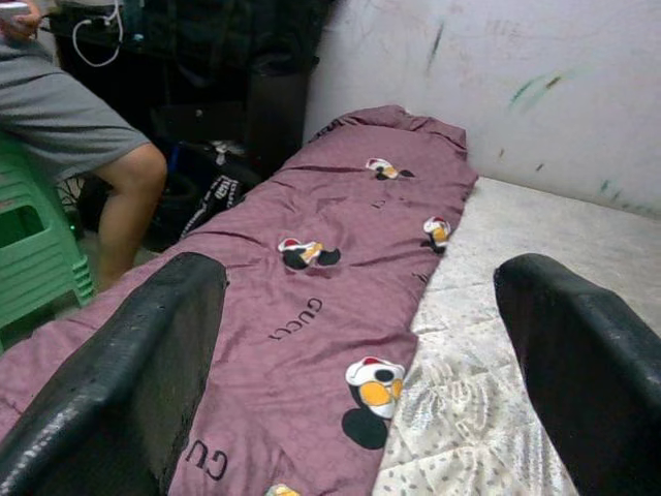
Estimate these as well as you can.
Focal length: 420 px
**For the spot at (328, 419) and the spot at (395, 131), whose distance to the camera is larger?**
spot at (395, 131)

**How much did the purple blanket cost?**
Can't tell from a photo.

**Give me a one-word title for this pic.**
Bedding

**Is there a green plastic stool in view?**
Yes, there's a green plastic stool at the left edge.

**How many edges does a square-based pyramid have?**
Eight edges

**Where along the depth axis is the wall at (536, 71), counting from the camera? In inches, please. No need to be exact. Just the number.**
47

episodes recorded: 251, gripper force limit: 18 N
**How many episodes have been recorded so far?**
251 episodes have been recorded so far.

